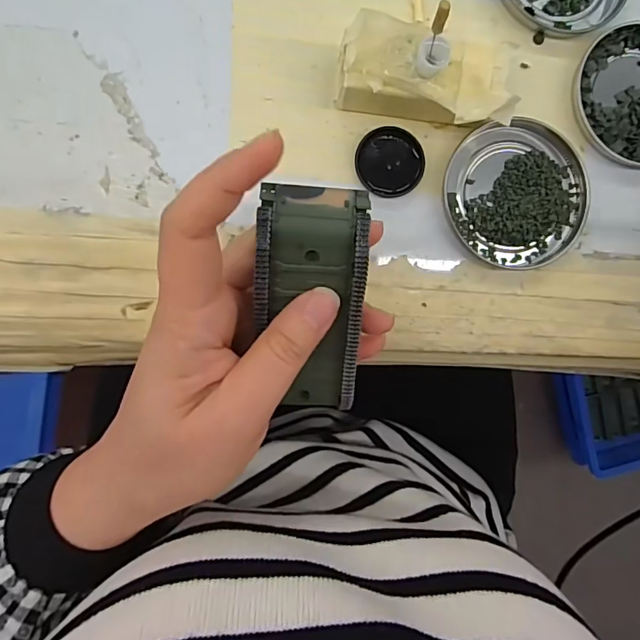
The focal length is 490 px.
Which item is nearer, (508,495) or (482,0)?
(482,0)

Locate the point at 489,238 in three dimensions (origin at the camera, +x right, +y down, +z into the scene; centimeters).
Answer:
(9.2, -4.4, 24.9)

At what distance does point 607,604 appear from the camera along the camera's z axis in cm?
111.5

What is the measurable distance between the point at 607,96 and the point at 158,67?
0.799 ft

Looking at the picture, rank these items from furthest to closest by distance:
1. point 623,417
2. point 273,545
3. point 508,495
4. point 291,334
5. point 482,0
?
point 623,417 → point 508,495 → point 482,0 → point 273,545 → point 291,334

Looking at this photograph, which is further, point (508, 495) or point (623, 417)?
point (623, 417)

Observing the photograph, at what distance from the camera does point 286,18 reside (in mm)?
240

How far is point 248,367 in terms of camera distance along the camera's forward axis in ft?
0.614

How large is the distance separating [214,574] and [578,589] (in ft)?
4.105

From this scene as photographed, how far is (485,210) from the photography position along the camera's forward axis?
9.81 inches

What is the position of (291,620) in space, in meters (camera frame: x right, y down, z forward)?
(-0.008, 0.102, 0.186)

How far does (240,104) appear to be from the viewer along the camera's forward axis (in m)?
0.242

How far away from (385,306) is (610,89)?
0.586 feet

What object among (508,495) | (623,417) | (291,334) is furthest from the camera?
(623,417)

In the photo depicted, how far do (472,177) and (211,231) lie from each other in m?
0.152

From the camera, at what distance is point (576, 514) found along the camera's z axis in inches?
40.72

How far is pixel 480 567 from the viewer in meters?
0.208

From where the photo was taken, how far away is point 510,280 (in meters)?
0.255

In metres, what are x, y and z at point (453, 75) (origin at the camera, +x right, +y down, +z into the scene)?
(0.063, -0.116, 0.212)

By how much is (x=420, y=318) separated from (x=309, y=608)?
135 mm

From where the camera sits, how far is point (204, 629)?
7.17 inches

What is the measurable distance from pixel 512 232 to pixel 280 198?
0.428 ft
